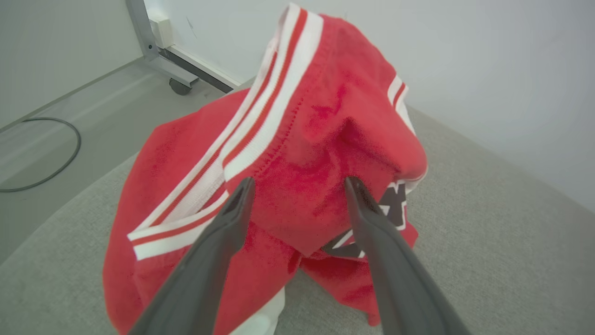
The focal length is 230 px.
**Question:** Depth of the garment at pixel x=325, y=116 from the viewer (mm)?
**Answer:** I'd say 90 mm.

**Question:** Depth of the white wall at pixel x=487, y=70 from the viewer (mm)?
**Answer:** I'd say 375 mm.

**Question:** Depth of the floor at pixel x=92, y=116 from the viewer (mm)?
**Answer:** I'd say 645 mm.

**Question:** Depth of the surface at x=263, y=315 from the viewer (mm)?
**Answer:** I'd say 140 mm.

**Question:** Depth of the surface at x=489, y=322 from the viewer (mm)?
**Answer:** I'd say 169 mm.

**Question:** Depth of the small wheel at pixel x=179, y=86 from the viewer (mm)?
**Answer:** I'd say 733 mm.

